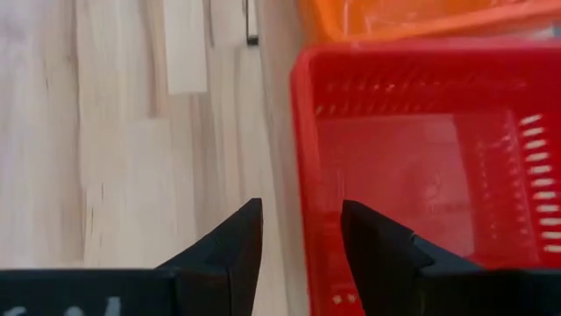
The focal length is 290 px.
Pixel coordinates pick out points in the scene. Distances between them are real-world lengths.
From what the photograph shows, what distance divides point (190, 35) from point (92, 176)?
7.36 inches

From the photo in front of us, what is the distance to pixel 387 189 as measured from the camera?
0.173 meters

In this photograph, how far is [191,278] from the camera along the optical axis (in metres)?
0.038

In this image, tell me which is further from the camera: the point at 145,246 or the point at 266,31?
the point at 266,31

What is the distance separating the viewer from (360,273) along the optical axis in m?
0.088

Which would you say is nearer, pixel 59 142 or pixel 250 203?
pixel 250 203

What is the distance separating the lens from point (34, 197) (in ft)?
0.928

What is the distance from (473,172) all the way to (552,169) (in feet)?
0.142

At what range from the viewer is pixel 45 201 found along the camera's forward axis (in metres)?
0.283

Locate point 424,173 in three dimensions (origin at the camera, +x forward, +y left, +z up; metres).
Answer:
(0.176, -0.092, -0.009)

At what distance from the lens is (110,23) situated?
0.314 m

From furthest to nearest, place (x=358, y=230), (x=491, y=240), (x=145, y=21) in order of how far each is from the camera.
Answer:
(x=145, y=21)
(x=491, y=240)
(x=358, y=230)

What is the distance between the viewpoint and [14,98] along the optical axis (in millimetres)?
293

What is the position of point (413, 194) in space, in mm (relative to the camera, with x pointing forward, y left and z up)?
(174, -84, -22)

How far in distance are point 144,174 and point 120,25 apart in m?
0.171

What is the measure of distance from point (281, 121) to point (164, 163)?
13.5 cm

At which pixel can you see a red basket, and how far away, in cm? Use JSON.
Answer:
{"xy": [421, 167], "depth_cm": 17.6}

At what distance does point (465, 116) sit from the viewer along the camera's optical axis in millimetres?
180
